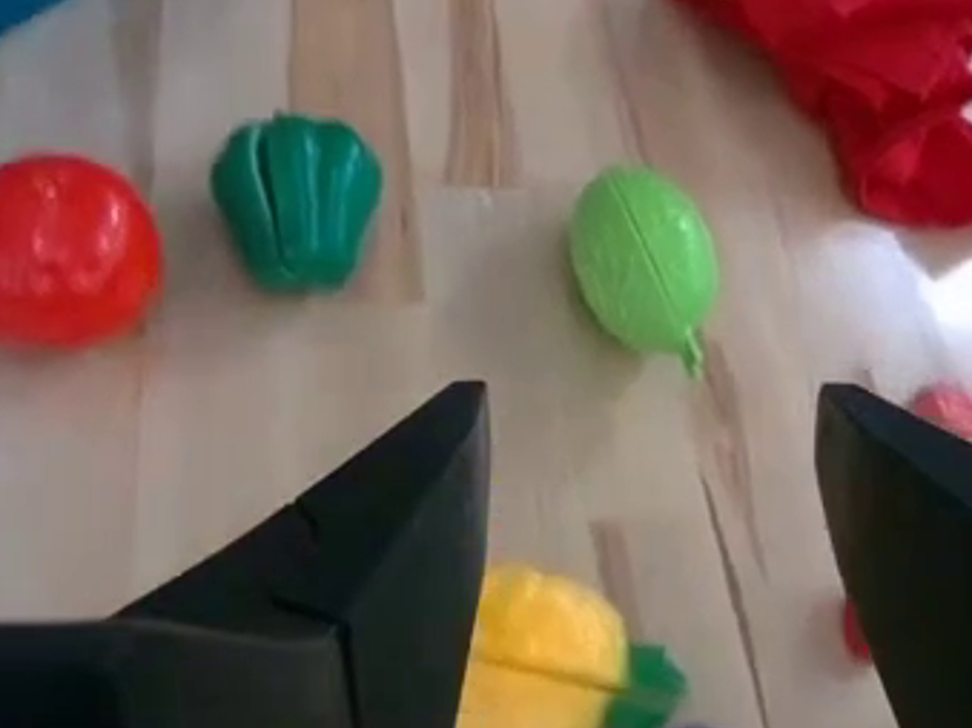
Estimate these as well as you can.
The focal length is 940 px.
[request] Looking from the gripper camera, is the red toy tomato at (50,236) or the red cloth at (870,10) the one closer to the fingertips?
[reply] the red toy tomato
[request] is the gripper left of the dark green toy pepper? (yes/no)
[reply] no
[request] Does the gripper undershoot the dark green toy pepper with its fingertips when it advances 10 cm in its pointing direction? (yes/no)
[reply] yes
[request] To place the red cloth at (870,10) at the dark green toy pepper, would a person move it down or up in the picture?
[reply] down
